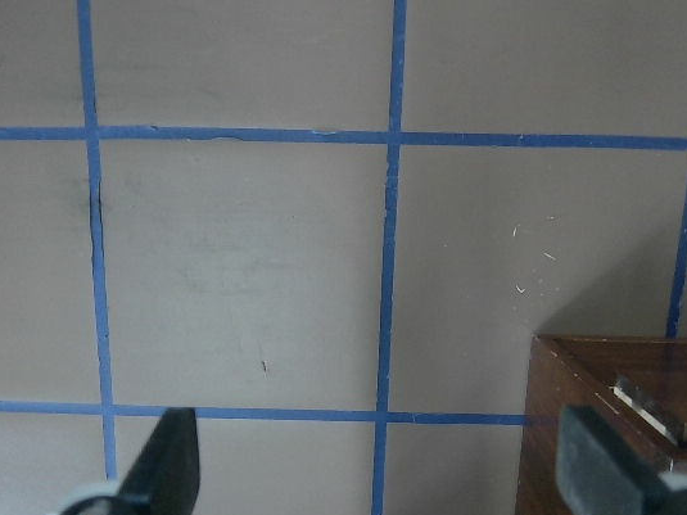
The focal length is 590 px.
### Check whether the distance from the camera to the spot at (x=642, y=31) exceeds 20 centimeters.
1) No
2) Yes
2) Yes

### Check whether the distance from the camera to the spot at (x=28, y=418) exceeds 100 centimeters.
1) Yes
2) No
2) No

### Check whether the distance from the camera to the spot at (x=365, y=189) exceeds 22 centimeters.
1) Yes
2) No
1) Yes

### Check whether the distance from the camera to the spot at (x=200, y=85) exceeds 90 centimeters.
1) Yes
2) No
2) No

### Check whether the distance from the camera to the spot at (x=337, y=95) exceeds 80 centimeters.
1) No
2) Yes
1) No

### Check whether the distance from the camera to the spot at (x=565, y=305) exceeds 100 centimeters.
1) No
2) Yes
1) No

